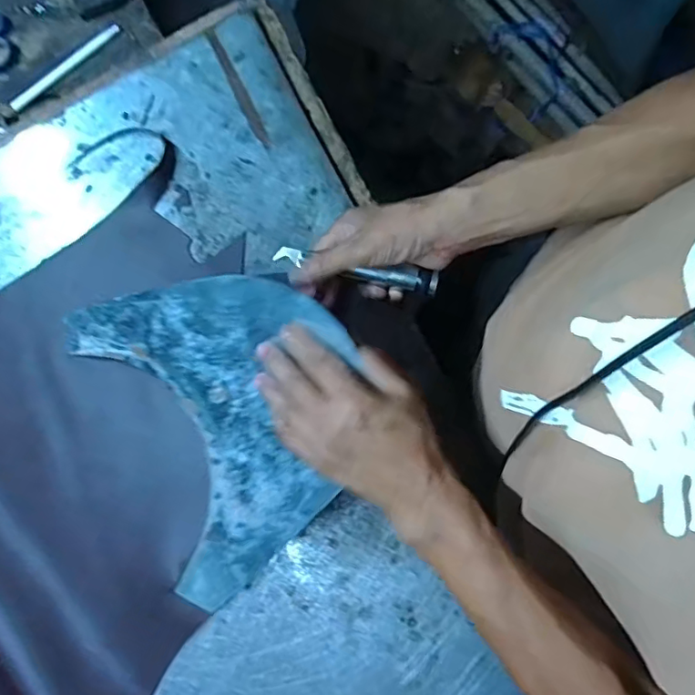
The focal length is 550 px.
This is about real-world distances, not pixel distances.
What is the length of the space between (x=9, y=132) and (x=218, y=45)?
9.51 inches

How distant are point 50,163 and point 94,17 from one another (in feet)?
0.595

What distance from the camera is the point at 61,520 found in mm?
505

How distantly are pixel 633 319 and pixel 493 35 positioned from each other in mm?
1518

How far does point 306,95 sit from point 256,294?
26.3cm

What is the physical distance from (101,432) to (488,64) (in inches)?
57.41

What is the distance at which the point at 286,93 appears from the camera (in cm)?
56.2

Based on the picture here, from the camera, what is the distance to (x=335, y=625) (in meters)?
0.489

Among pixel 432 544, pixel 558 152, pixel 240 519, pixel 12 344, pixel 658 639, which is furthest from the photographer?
pixel 12 344

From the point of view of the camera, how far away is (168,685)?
0.483 m

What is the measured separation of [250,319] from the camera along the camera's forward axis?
1.401 feet

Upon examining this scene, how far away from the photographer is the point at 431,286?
0.474 m

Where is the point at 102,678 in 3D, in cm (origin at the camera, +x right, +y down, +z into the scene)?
(-21.8, 29.5, 47.4)

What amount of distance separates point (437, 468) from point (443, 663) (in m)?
0.231

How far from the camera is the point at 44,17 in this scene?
62.6cm

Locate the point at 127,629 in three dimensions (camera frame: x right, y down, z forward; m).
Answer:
(-0.200, 0.256, 0.485)

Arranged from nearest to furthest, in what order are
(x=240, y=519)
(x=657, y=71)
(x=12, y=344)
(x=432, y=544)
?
(x=432, y=544) < (x=240, y=519) < (x=12, y=344) < (x=657, y=71)

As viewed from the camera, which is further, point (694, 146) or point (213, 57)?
point (213, 57)

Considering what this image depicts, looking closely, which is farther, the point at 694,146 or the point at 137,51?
the point at 137,51

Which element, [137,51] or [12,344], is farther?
[137,51]

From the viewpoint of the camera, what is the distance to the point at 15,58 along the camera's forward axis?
24.50 inches

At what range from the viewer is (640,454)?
270mm

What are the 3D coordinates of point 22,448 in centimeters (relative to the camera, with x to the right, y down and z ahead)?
(-30.8, 9.6, 51.3)
